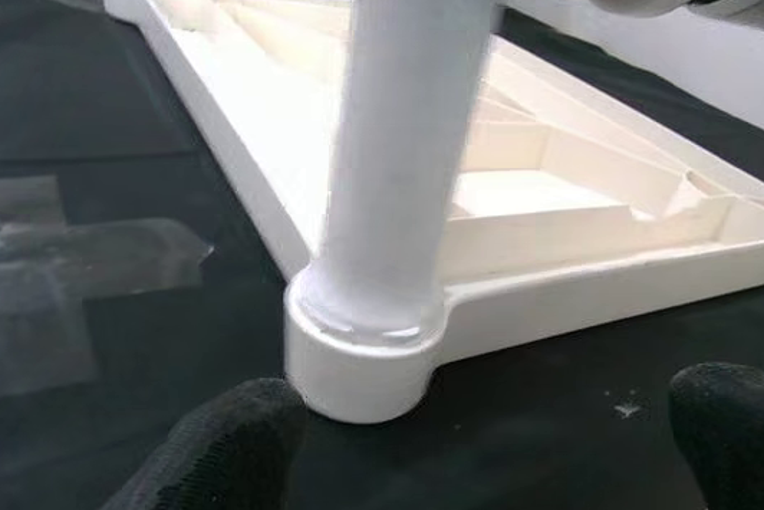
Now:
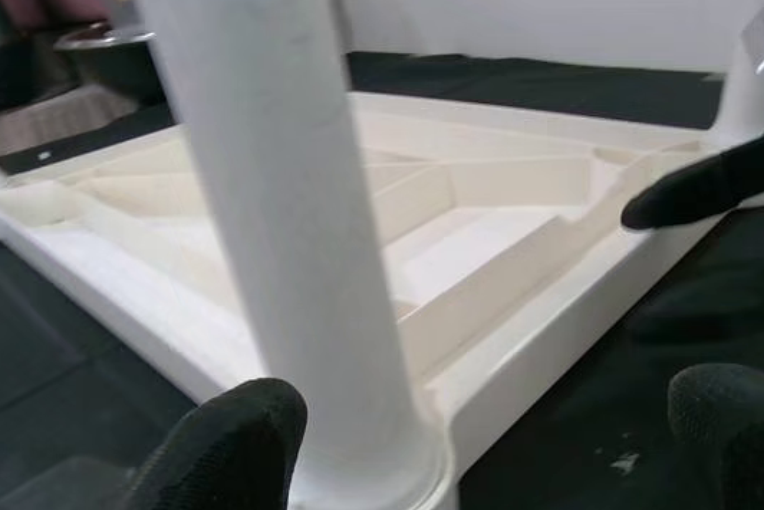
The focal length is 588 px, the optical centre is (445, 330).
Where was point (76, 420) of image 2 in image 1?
[174, 192]
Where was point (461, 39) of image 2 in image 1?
[608, 32]
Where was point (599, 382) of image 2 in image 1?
[628, 346]
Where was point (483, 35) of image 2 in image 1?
[629, 37]
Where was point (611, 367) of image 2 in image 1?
[642, 339]
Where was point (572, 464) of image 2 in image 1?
[583, 394]
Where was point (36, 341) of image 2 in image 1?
[154, 117]
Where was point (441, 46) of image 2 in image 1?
[586, 31]
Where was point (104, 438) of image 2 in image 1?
[194, 215]
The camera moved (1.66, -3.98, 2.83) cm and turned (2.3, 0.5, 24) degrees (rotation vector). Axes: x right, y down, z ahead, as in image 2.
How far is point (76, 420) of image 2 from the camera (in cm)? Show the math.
In image 1: (174, 192)
Lens distortion: small
Without the rotation = (174, 192) rotated by (-2.3, -0.5, -24) degrees = (141, 338)
Shift in y = 338 - 420 = -82 px
Pixels from centre = 338 - 330 = 8 px
Depth = (focal length * move down - pixels from centre * move ahead) / shift = (588 * (-3.98) - 8 * 2.83) / (-82) = (-2340.24 - 22.64) / (-82) = -2362.88 / (-82) = 28.8 cm
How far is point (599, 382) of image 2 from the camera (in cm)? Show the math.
In image 1: (628, 346)
Lens distortion: small
Without the rotation = (628, 346) rotated by (-2.3, -0.5, -24) degrees = (618, 294)
Shift in y = 294 - 382 = -88 px
Pixels from centre = 294 - 330 = -36 px
Depth = (focal length * move down - pixels from centre * move ahead) / shift = (588 * (-3.98) - (-36) * 2.83) / (-88) = (-2340.24 - (-101.88)) / (-88) = -2238.36 / (-88) = 25.4 cm
